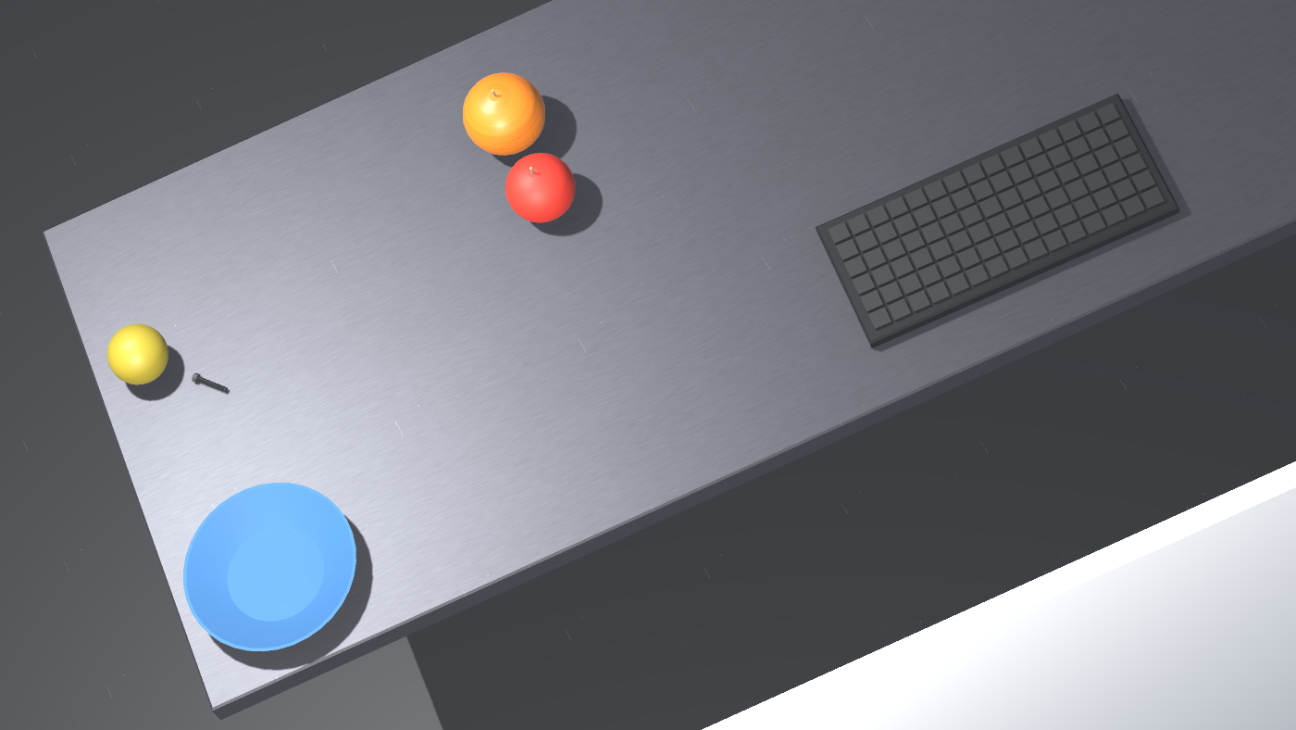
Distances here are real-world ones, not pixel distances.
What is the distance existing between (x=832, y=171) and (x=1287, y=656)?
0.608 meters

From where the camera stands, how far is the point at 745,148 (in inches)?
122.55

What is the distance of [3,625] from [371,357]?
1.115m

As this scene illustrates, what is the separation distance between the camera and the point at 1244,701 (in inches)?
123.35

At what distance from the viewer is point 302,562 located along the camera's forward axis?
9.923 feet

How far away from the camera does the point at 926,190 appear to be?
304.0 cm

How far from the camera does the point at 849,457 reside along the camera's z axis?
390.8 cm

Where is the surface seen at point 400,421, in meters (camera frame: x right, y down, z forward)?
(-0.227, 0.051, 3.068)

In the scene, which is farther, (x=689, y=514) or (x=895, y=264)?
(x=689, y=514)

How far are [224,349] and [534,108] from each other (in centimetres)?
36.7

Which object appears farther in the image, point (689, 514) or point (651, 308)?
point (689, 514)

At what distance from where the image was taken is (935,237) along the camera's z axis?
3019mm

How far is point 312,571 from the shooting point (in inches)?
118.86

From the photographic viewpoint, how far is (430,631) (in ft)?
12.867

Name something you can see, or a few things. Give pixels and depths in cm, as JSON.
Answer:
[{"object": "ball", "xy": [137, 354], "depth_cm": 308.9}, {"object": "plate", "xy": [269, 566], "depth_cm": 302.9}]

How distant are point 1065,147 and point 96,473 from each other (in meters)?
1.528

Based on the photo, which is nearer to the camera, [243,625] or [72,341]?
[243,625]

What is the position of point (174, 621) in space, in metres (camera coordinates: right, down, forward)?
(-0.564, 0.305, 3.992)
